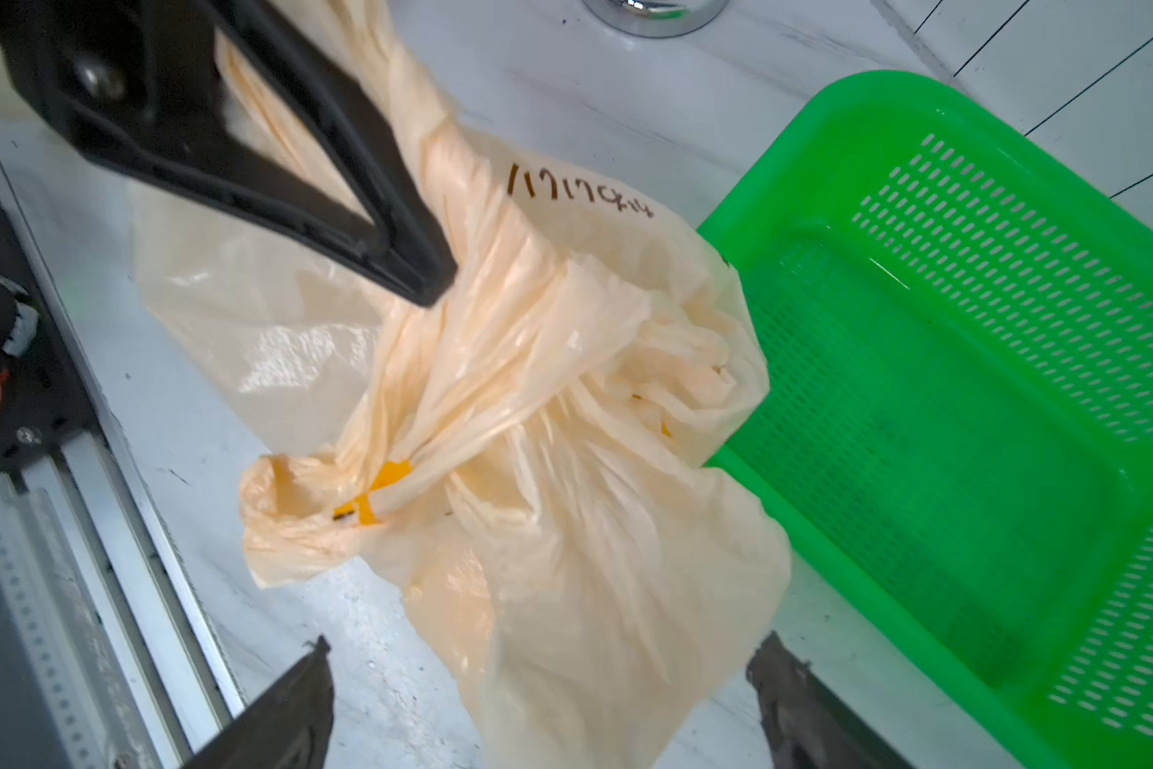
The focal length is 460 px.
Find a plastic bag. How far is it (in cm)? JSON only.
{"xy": [557, 498], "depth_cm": 11.7}
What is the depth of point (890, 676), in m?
0.309
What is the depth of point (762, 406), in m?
0.341
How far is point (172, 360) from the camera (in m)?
0.343
